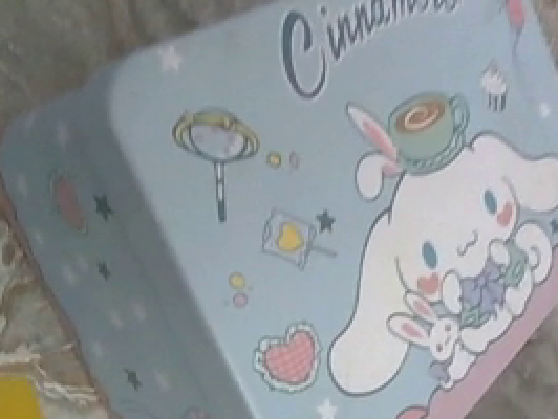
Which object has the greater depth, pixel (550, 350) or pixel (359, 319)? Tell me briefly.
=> Pixel (550, 350) is the more distant one.
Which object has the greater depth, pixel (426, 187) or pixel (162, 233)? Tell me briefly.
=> Pixel (426, 187) is the more distant one.
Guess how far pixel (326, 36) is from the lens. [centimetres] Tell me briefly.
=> About 22.0 cm from the camera.
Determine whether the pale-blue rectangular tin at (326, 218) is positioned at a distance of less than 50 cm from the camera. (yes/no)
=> Yes.
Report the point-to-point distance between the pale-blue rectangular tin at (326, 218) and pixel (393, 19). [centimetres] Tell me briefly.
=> Just about 6.6 cm.
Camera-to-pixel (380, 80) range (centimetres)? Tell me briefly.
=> Pixel (380, 80) sits about 23.1 cm away.
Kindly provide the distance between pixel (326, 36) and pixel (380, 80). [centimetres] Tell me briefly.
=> That's roughly 2.2 cm.
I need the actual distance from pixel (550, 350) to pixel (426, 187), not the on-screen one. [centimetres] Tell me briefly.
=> Around 19.3 cm.
